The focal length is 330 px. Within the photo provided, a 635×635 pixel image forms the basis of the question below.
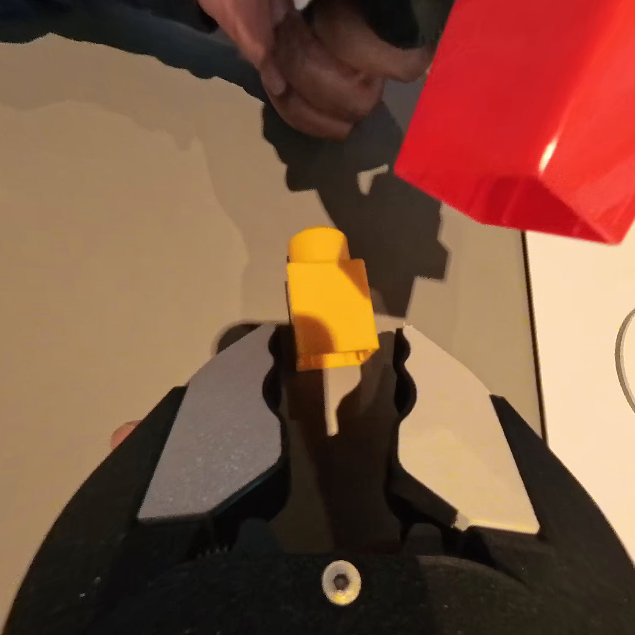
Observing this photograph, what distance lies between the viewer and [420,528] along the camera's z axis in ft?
0.183

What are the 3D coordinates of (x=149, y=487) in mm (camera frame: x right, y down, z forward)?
(-33, 35, 65)

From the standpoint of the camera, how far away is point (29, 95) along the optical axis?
18.9 cm

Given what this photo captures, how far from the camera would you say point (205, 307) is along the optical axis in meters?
0.158

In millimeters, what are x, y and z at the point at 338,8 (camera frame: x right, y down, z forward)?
(8, -102, 123)

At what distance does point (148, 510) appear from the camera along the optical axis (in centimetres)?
6.1

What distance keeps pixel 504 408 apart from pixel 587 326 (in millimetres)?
125

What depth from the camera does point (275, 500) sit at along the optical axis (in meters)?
0.070

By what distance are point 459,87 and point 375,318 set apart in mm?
112

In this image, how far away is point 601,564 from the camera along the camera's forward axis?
50mm

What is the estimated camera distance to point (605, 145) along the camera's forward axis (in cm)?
4.6

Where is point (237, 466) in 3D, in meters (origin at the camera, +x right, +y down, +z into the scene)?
(-0.017, 0.033, 0.069)

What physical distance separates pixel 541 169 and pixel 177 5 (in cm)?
20.5

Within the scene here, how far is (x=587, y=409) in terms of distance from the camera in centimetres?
15.1

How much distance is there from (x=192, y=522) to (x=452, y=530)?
4.9cm

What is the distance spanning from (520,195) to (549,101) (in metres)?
0.020

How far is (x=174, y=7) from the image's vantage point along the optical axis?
0.179 meters
